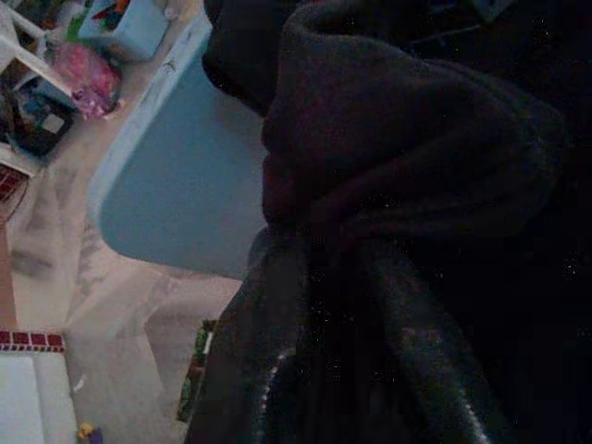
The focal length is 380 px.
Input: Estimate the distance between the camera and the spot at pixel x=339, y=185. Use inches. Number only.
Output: 3.2
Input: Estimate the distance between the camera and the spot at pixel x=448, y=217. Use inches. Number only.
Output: 2.9
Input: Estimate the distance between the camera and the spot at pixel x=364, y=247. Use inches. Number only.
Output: 2.9
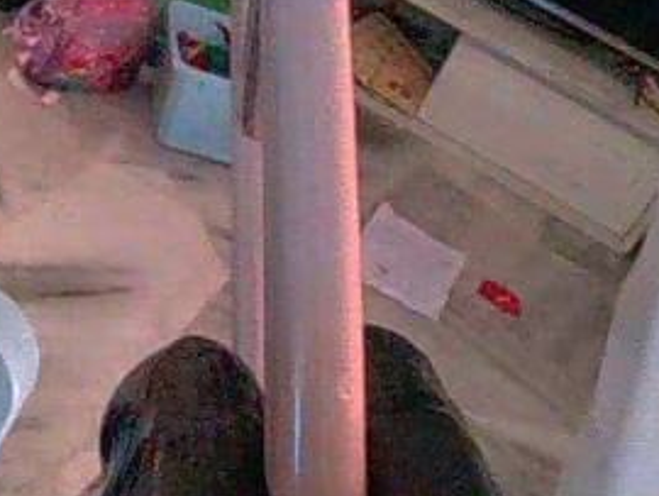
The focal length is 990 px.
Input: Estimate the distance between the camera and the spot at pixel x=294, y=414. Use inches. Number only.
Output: 2.7
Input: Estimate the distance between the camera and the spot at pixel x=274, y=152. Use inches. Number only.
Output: 3.2
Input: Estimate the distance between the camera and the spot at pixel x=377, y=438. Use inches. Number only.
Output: 2.9
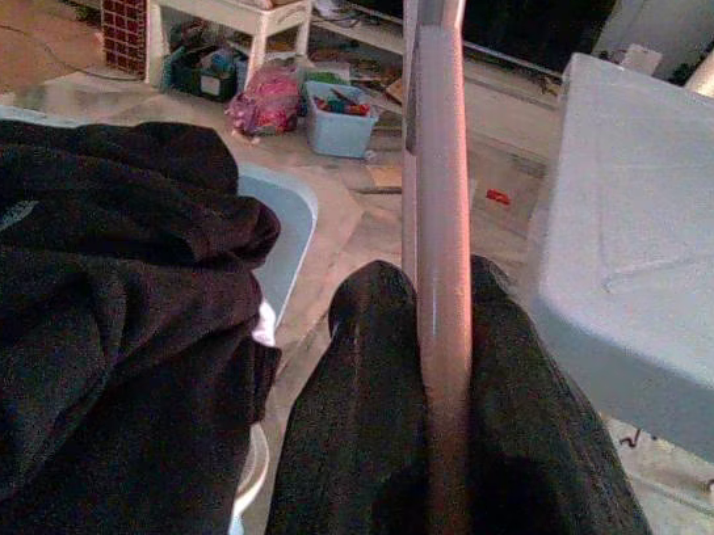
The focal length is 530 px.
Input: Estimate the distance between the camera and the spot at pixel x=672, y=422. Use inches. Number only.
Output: 8.9
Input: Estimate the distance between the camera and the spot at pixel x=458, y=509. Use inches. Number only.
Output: 2.5
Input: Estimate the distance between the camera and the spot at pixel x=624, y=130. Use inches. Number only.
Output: 20.4
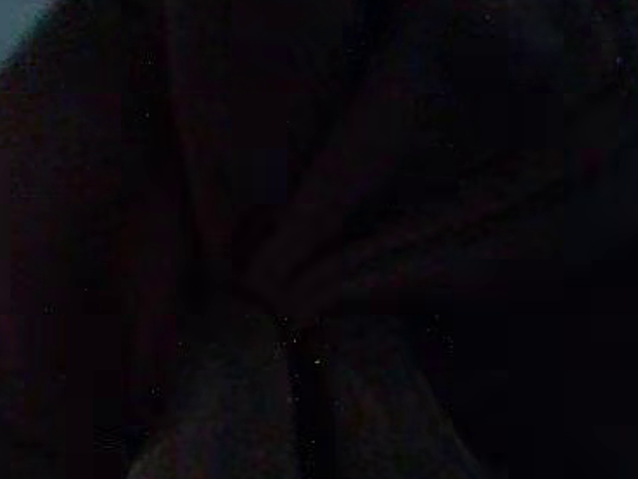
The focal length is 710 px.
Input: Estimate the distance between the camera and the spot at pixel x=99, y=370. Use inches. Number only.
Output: 3.3
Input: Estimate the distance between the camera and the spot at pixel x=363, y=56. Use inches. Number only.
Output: 3.2
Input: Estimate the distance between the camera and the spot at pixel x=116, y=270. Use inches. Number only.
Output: 3.3
